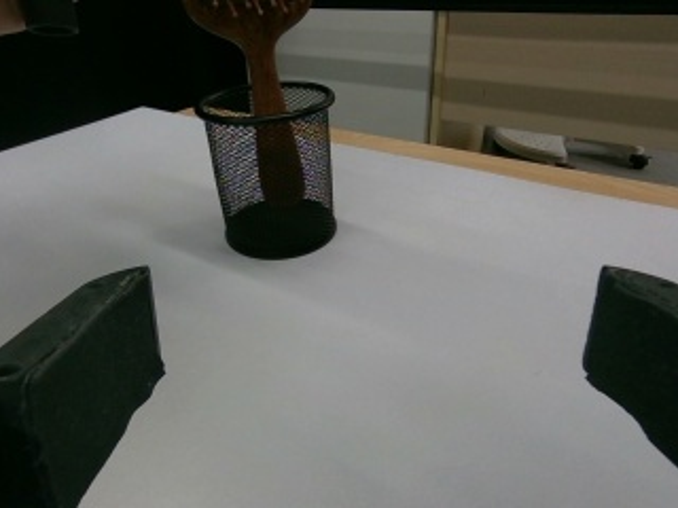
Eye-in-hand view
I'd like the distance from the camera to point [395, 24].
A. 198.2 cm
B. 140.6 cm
B.
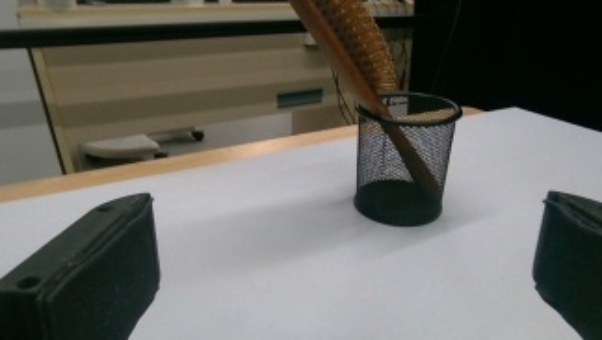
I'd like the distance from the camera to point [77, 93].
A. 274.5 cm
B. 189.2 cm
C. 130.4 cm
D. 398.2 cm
C.
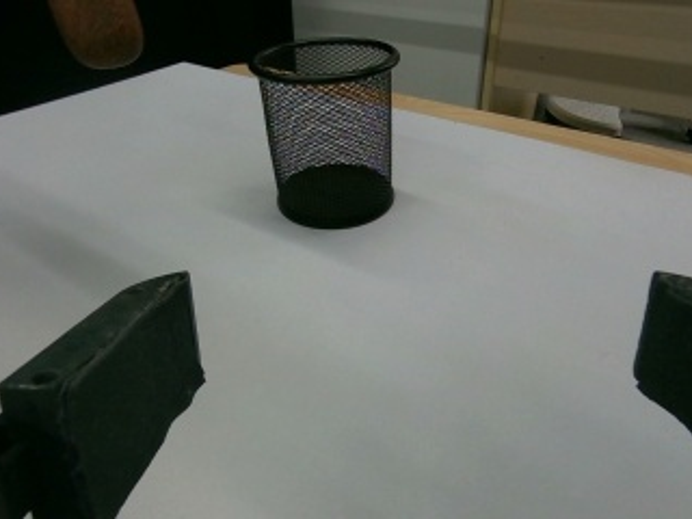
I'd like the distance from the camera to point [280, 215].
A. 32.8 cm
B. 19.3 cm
A.
